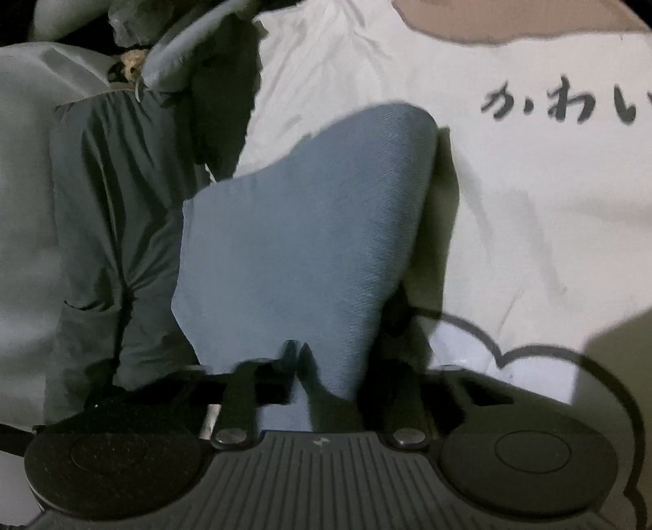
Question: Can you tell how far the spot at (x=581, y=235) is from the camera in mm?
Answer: approx. 66 mm

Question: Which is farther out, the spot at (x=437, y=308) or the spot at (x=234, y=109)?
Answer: the spot at (x=234, y=109)

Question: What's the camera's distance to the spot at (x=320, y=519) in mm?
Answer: approx. 35 mm

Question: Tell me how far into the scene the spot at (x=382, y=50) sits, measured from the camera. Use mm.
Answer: approx. 150 mm

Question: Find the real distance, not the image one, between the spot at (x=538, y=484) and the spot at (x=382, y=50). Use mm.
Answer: approx. 214 mm

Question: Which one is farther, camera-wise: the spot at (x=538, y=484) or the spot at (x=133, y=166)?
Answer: the spot at (x=133, y=166)

